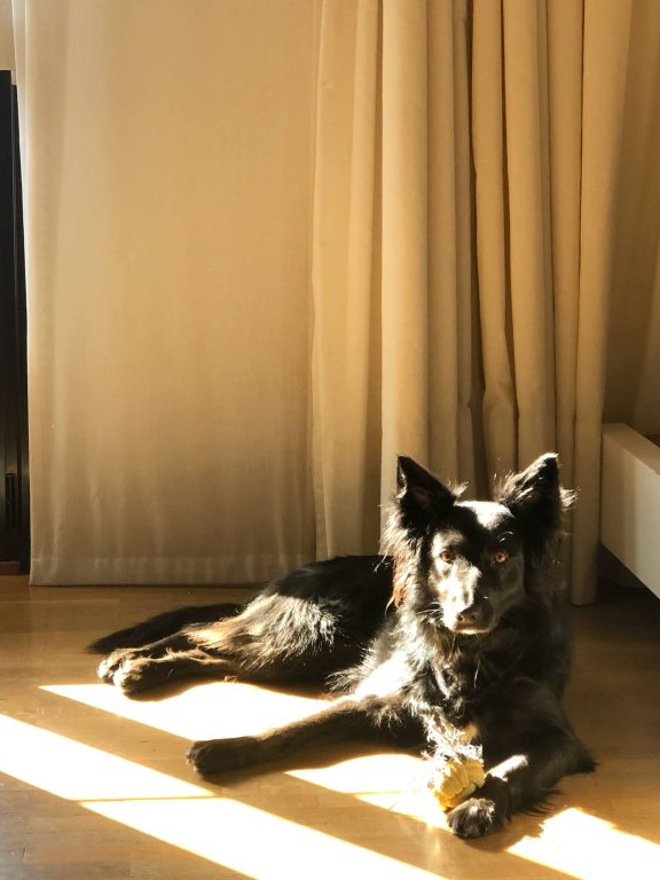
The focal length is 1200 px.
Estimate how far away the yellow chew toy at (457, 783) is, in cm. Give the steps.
Edges: (434, 799), (481, 760)
Actual size ≈ 10.7 cm
Apparent size = √((481 - 434)² + (799 - 760)²) = 61 px
Distance = focal length × actual size / apparent size = 1200 × 10.7 / 61 = 210.5 cm
